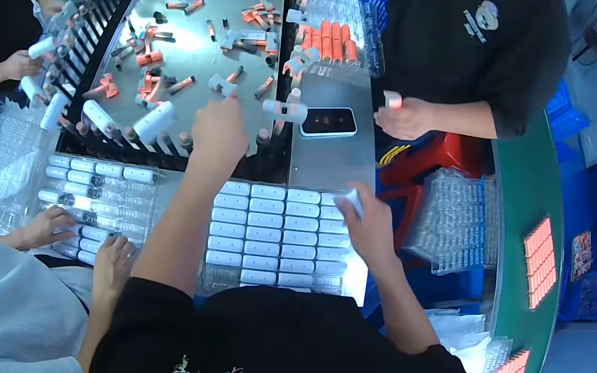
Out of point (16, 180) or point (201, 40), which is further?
point (201, 40)

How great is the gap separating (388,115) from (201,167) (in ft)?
1.37

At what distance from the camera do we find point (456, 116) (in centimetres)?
59.2

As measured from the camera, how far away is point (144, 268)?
0.30m

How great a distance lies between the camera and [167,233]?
0.31 m

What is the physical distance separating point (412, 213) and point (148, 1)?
1.42 m

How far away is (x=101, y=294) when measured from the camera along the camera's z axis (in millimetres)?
384

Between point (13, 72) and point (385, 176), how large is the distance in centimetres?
178.1

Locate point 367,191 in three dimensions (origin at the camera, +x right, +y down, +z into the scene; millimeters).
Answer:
(107, 8, 435)

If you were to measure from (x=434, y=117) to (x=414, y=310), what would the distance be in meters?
0.41

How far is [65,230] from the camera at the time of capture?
505 millimetres

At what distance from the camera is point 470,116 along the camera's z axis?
0.58m

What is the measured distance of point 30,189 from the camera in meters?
0.50

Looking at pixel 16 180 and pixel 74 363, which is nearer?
pixel 74 363

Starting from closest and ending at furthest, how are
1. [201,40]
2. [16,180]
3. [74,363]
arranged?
[74,363]
[16,180]
[201,40]

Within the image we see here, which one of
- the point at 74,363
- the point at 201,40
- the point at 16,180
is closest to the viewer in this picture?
the point at 74,363

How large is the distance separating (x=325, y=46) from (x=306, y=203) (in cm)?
47.7

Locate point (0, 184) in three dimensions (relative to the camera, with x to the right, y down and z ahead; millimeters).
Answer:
(-725, 14, 415)

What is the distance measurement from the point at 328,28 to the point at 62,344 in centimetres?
104.3

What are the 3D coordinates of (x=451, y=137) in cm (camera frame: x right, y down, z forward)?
(74.4, -21.3, 121.7)

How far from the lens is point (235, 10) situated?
2.609ft

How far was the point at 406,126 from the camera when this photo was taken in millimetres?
591

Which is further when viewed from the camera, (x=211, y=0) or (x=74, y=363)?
(x=211, y=0)
